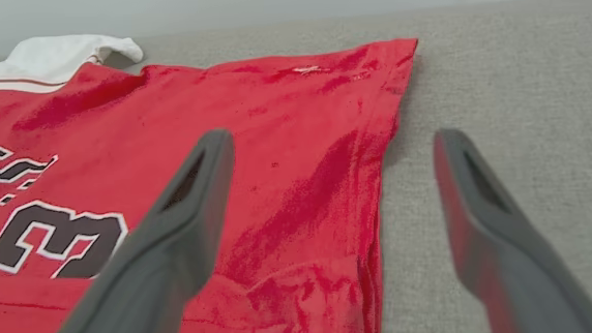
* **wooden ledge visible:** false
